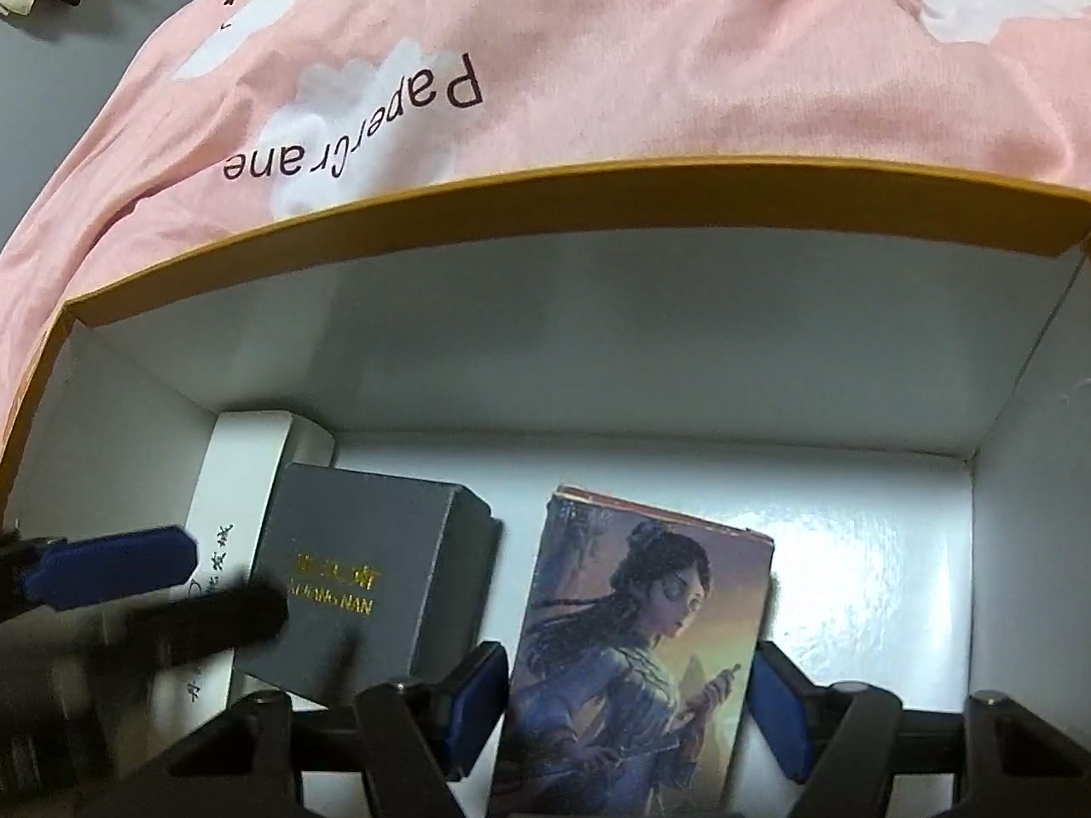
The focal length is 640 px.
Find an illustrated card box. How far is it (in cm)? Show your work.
Location: (647, 601)
Edge pixels: (516, 657), (741, 707)
Span in pixels = √((741 − 516)² + (707 − 657)²) = 230 px
Physical span ≈ 4.8 cm
Depth = focal length × physical span / span in pixels = 640 × 4.8 / 230 = 13.4 cm
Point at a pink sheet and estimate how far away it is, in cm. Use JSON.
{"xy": [301, 59], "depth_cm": 25.0}
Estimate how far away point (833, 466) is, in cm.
18.8
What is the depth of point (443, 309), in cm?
14.6
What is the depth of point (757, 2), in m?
0.183
